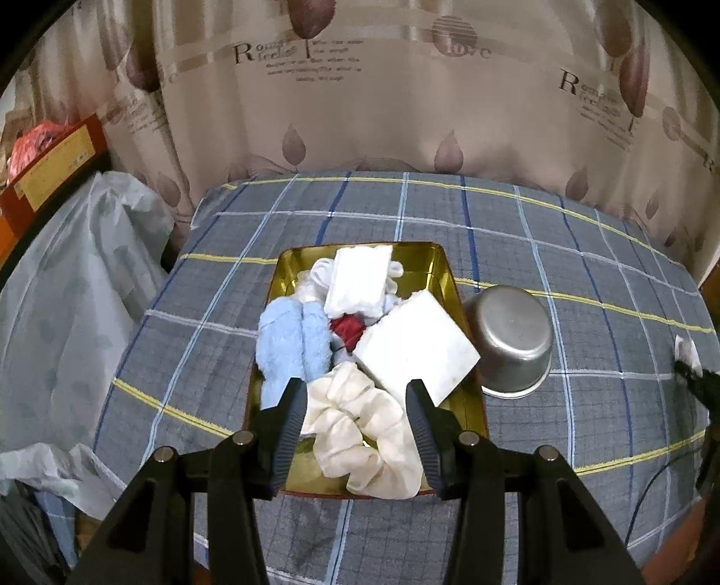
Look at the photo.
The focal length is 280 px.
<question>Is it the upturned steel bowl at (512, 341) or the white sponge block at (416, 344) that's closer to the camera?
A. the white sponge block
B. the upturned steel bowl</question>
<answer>A.</answer>
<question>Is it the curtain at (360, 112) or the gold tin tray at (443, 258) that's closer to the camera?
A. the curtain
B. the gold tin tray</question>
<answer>B.</answer>
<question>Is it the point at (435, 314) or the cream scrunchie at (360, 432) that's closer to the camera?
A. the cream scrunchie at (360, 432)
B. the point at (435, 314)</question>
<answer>A.</answer>
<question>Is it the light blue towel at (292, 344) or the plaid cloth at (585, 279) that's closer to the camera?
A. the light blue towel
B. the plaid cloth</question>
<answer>A.</answer>
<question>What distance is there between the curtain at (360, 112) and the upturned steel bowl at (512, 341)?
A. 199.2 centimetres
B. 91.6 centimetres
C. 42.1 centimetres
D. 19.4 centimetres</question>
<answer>C.</answer>
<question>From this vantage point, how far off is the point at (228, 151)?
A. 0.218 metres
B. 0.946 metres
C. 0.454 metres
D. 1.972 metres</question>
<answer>C.</answer>
